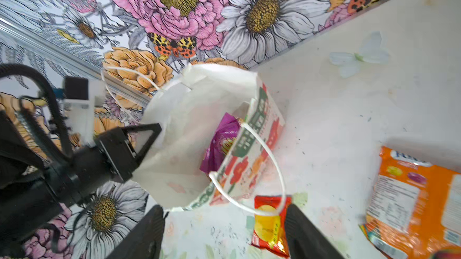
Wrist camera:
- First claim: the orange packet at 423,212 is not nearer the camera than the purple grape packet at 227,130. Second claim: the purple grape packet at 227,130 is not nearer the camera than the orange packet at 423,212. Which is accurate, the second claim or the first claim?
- The second claim
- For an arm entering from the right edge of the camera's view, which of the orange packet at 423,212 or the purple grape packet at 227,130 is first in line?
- The orange packet
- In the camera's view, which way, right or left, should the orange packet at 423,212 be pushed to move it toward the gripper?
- Left
